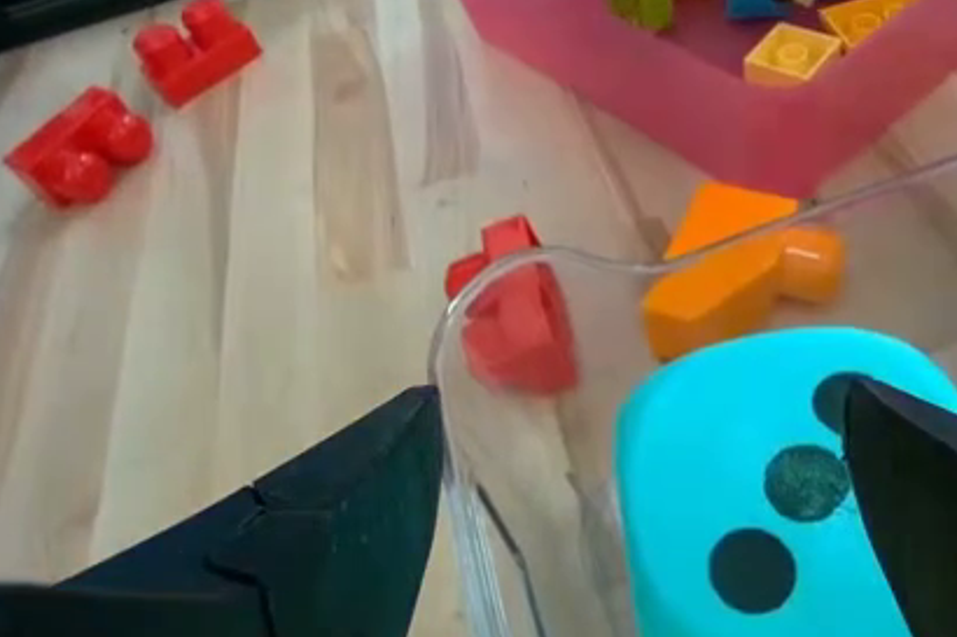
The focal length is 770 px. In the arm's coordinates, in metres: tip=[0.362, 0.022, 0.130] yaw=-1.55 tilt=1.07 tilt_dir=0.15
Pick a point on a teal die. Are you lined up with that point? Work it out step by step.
Teal die: pixel (766, 612)
Going straight down, the gripper lands at: (711, 573)
Offset right in the picture ~ 0.010 m
Offset up in the picture ~ -0.008 m
Picture right, in the arm's axes = (cos(yaw), sin(yaw)) = (cos(-1.55), sin(-1.55)) = (0.021, -1.000)
Picture up, in the arm's axes = (-sin(yaw), cos(yaw)) = (1.000, 0.021)
Move = offset right * picture right + offset up * picture up = 0.010 * (0.021, -1.000) + (-0.008) * (1.000, 0.021) = (-0.008, -0.010) m
Target = tip + move = (0.362, 0.022) + (-0.008, -0.010) = (0.354, 0.012) m
Length of the move = sqrt((-0.008)**2 + (-0.010)**2) = 0.013 m
Lined up (within 0.02 m)? 0.013 < 0.02, so yes
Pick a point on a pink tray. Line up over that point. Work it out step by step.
Pink tray: pixel (766, 138)
Going straight down, the gripper lands at: (711, 573)
Offset right in the picture ~ 0.035 m
Offset up in the picture ~ 0.177 m
Picture right, in the arm's axes = (cos(yaw), sin(yaw)) = (cos(-1.55), sin(-1.55)) = (0.021, -1.000)
Picture up, in the arm's axes = (-sin(yaw), cos(yaw)) = (1.000, 0.021)
Move = offset right * picture right + offset up * picture up = 0.035 * (0.021, -1.000) + 0.177 * (1.000, 0.021) = (0.178, -0.031) m
Target = tip + move = (0.362, 0.022) + (0.178, -0.031) = (0.540, -0.009) m
Length of the move = sqrt(0.178**2 + (-0.031)**2) = 0.181 m
Lined up to begin with (within 0.02 m)? 0.181 >= 0.02, so no
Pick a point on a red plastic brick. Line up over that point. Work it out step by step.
Red plastic brick: pixel (190, 64)
Going straight down, the gripper lands at: (711, 573)
Offset right in the picture ~ -0.277 m
Offset up in the picture ~ 0.336 m
Picture right, in the arm's axes = (cos(yaw), sin(yaw)) = (cos(-1.55), sin(-1.55)) = (0.021, -1.000)
Picture up, in the arm's axes = (-sin(yaw), cos(yaw)) = (1.000, 0.021)
Move = offset right * picture right + offset up * picture up = -0.277 * (0.021, -1.000) + 0.336 * (1.000, 0.021) = (0.330, 0.284) m
Target = tip + move = (0.362, 0.022) + (0.330, 0.284) = (0.692, 0.306) m
Length of the move = sqrt(0.330**2 + 0.284**2) = 0.435 m
Lined up to begin with (within 0.02 m)? 0.435 >= 0.02, so no
